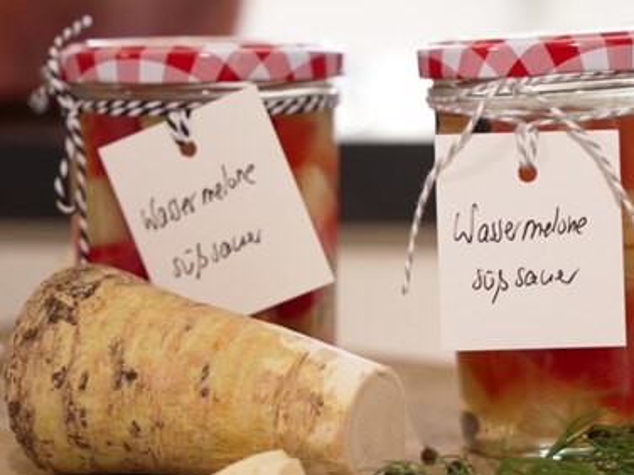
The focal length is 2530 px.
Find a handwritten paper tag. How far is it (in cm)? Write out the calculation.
Location: (218, 209)
Edges: (147, 128), (295, 295)
Apparent size = sqrt((295 - 147)^2 + (295 - 128)^2) = 223 px
Actual size ≈ 6.8 cm
Depth = focal length * actual size / apparent size = 2530 * 6.8 / 223 = 77.1 cm
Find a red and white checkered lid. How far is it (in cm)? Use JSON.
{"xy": [567, 54], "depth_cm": 70.8}
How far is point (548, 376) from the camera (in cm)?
72.5
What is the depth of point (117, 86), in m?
0.765
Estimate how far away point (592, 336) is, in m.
0.719
